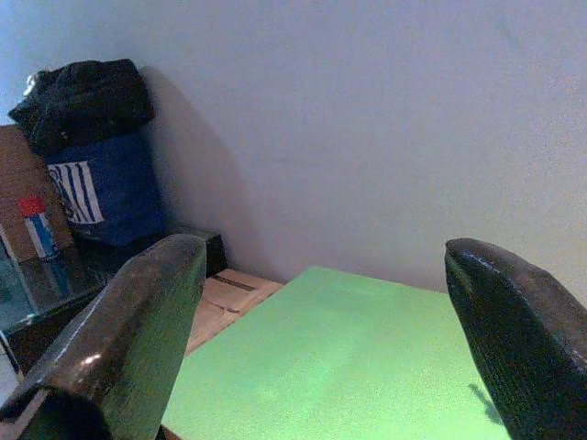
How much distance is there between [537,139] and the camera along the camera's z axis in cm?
53.4

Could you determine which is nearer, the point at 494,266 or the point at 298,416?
the point at 494,266

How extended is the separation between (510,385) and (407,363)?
18.73 inches

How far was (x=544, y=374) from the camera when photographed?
2.54 inches

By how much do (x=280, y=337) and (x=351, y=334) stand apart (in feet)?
0.371

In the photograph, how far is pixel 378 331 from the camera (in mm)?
583

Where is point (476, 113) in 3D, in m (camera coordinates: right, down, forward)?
(0.276, -0.177, 0.569)

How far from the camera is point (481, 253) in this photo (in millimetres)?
87

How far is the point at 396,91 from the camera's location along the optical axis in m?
0.633

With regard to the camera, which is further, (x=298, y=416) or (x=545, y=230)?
(x=545, y=230)

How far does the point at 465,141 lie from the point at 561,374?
0.600 metres

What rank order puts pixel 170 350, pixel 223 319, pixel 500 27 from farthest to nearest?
pixel 223 319 → pixel 500 27 → pixel 170 350

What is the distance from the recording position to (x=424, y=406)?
0.439 meters

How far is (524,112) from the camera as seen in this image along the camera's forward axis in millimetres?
532

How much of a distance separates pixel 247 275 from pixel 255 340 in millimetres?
390

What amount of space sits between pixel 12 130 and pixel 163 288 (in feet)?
3.929

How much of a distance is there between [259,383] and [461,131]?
1.611ft

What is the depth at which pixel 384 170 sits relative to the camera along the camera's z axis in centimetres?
69.6

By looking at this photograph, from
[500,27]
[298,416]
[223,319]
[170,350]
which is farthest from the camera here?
[223,319]

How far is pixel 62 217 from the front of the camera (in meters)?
1.078

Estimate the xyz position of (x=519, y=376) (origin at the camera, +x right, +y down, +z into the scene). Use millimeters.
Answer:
(42, 29, 70)

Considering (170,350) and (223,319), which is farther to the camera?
(223,319)

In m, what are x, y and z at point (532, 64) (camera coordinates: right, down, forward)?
(0.325, -0.227, 0.507)
